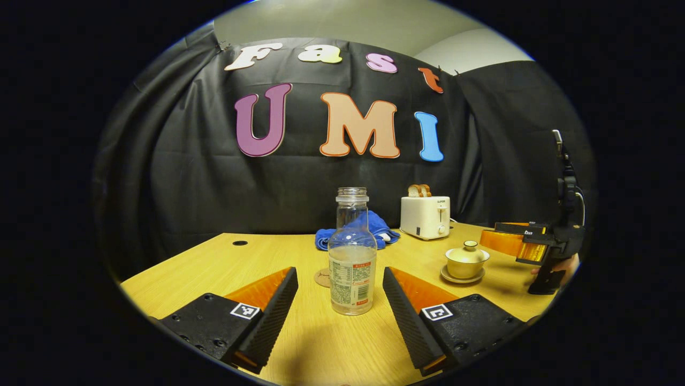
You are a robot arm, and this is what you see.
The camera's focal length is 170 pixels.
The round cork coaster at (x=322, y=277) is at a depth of 287 mm.
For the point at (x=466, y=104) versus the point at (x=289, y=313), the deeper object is the point at (x=466, y=104).
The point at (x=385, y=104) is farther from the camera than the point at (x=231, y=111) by 128 mm.
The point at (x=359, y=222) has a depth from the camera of 183 mm.
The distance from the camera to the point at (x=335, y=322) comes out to 160 mm.
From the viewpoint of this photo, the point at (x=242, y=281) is 238 mm away.
